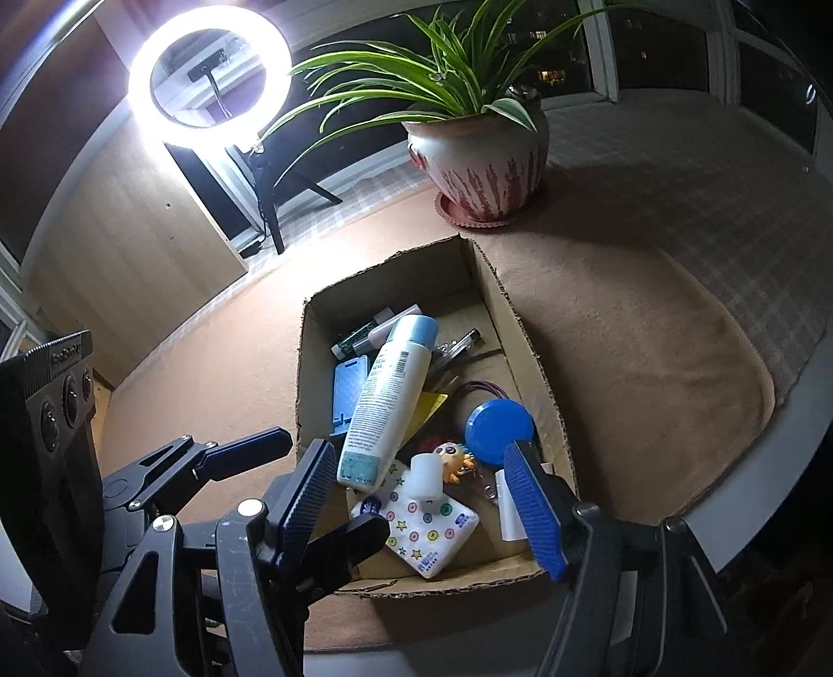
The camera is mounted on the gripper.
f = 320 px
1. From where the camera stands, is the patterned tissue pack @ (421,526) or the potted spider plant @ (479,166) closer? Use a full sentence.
Of the patterned tissue pack @ (421,526) and the potted spider plant @ (479,166), the camera is closer to the patterned tissue pack.
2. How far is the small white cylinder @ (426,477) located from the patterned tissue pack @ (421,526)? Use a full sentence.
The small white cylinder @ (426,477) and the patterned tissue pack @ (421,526) sit about 3.3 cm from each other.
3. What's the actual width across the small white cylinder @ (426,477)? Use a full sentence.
The small white cylinder @ (426,477) measures 2.4 cm across.
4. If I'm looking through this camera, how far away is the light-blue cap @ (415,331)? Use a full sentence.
In camera coordinates, the light-blue cap @ (415,331) has a depth of 25.1 cm.
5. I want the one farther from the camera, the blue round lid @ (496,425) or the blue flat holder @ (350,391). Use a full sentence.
Of the two, the blue round lid @ (496,425) and the blue flat holder @ (350,391), the farther is the blue flat holder.
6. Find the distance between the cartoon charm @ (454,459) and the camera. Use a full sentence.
The picture puts the cartoon charm @ (454,459) at a depth of 21.1 cm.
